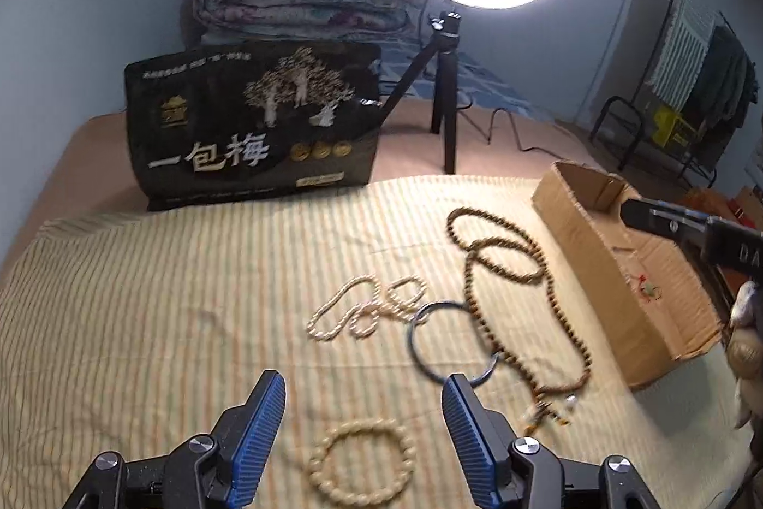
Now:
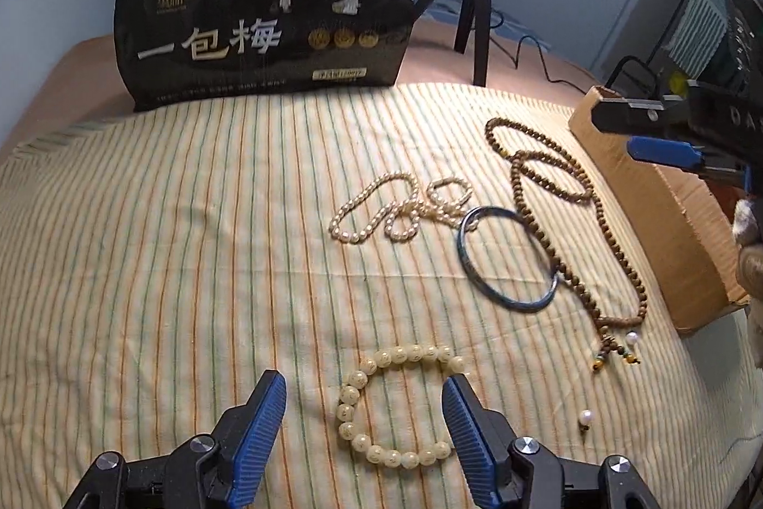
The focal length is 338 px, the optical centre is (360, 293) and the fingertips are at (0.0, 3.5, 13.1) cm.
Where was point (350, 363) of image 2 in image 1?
[320, 430]
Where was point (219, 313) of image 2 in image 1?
[226, 393]
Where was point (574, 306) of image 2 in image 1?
[512, 379]
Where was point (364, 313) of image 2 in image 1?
[331, 395]
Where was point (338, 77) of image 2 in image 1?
[319, 183]
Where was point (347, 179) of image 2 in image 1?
[323, 284]
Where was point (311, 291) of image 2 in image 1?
[293, 379]
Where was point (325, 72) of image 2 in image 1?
[307, 179]
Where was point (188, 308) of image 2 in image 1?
[203, 389]
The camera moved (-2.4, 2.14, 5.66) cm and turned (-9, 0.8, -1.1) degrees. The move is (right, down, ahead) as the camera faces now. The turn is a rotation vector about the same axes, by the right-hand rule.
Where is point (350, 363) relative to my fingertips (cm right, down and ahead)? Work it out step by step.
Same point in image 1: (320, 430)
Lens distortion: too large to triangulate
Depth by eye ≈ 14.5 cm
Right of the camera = (x - centre x) * depth / focal length = (350 - 360) * 14.5 / 338 = -0.4 cm
Down from the camera = (y - centre y) * depth / focal length = (363 - 293) * 14.5 / 338 = 3.0 cm
From the fingertips = (right, down, depth) - fingertips = (-0.4, 3.0, 14.5) - (0.0, 3.5, 13.1) = (-0.4, -0.5, 1.4) cm
Between the fingers? no
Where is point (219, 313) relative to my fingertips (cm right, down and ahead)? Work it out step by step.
Same point in image 1: (226, 393)
Lens distortion: too large to triangulate
Depth by eye ≈ 14.4 cm
Right of the camera ≈ -6.5 cm
Down from the camera ≈ 0.9 cm
From the fingertips = (right, down, depth) - fingertips = (-6.5, 0.9, 14.4) - (0.0, 3.5, 13.1) = (-6.5, -2.6, 1.3) cm
Between the fingers? no
